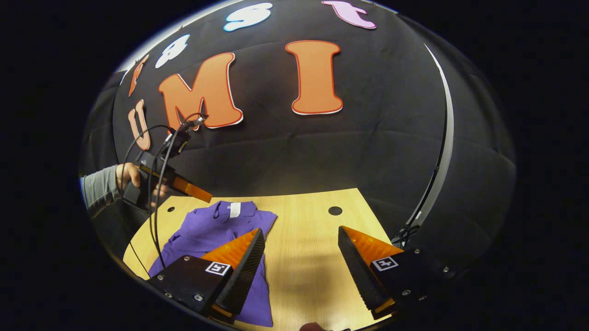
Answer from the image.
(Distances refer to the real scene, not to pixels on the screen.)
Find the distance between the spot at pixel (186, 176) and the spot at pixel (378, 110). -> Somewhere around 86.4 cm.
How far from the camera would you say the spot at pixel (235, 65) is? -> I'd say 31.2 cm.
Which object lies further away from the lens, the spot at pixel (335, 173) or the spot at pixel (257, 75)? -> I think the spot at pixel (335, 173).
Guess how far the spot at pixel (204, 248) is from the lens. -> Approximately 33.2 cm.
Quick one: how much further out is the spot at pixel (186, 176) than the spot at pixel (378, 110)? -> 14.4 cm farther.
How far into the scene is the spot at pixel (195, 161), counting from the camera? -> Depth: 51.8 cm.
